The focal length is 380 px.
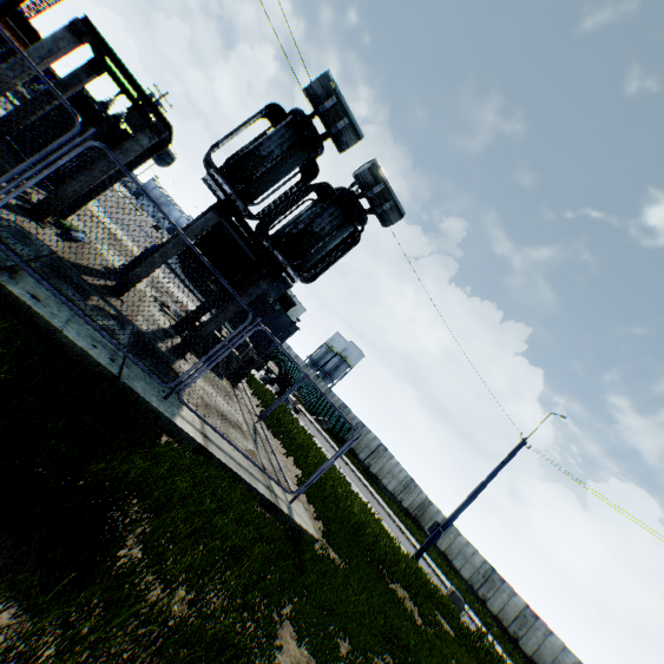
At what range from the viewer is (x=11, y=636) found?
7.66 ft

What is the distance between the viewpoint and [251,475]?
7732 millimetres

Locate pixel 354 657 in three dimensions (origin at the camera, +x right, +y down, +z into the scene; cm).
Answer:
(32, 458, 541)

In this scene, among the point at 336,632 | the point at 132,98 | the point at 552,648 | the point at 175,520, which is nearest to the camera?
the point at 175,520

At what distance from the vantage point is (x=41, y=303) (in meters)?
5.56

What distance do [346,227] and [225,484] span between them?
25.3 ft

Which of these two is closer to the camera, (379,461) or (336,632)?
(336,632)

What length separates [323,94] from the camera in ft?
30.1

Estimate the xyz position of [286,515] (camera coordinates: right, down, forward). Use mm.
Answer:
(-937, 3762, 7847)

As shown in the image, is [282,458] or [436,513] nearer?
[282,458]

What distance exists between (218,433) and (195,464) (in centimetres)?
117

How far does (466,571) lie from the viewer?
37.8m

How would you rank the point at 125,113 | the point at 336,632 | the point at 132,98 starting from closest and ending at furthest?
the point at 336,632, the point at 132,98, the point at 125,113

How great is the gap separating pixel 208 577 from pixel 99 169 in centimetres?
864

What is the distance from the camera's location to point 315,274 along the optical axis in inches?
477

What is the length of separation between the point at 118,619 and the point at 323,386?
51.3 metres

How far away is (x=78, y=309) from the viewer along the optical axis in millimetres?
6571

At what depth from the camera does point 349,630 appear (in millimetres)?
5768

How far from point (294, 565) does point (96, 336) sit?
4971 millimetres

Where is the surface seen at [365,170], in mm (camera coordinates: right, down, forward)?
(900, -4392, 10117)

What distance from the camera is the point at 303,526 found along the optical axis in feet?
26.6

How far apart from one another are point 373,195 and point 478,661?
42.8ft

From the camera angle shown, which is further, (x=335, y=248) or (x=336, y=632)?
(x=335, y=248)
